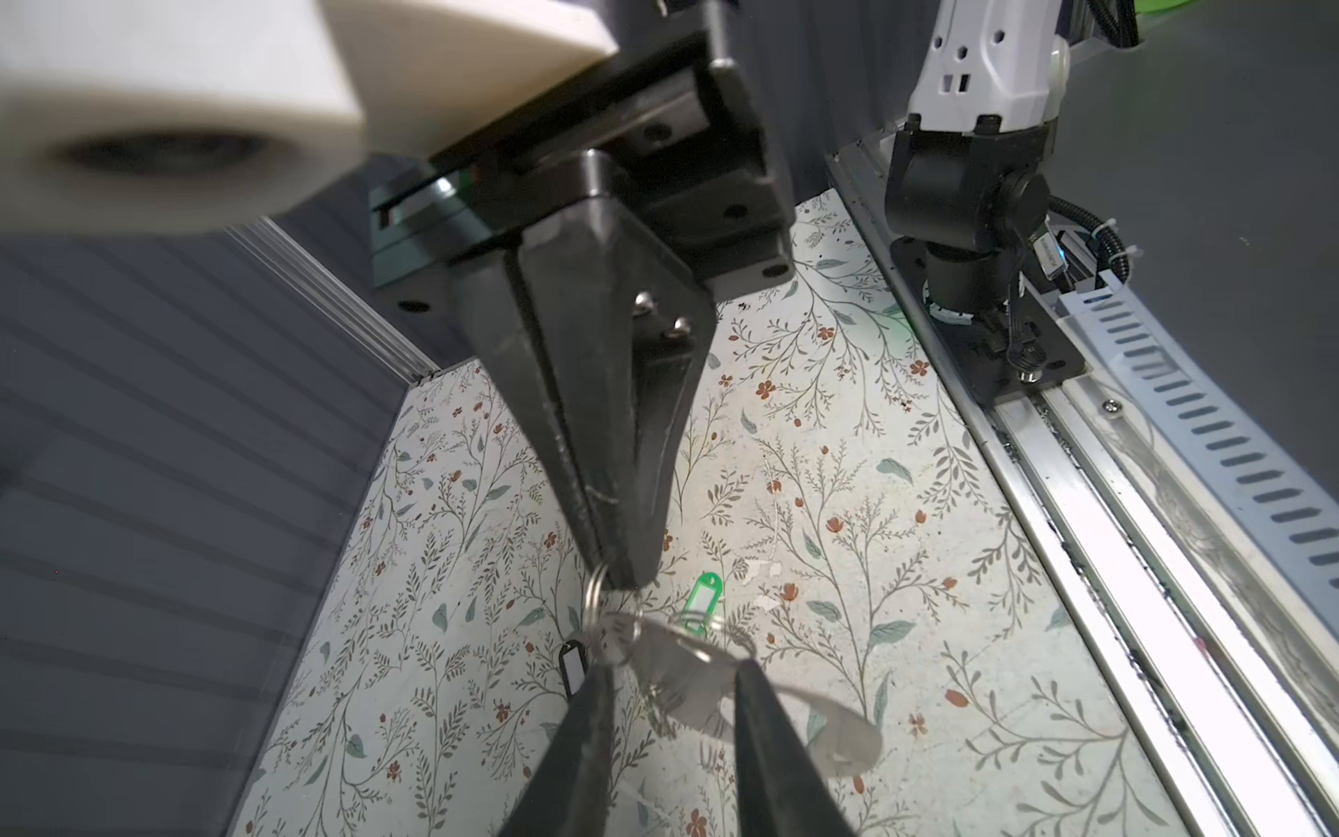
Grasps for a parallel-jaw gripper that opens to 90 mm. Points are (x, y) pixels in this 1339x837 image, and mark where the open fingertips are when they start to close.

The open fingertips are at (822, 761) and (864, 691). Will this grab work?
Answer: Yes

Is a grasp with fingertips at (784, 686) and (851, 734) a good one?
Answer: No

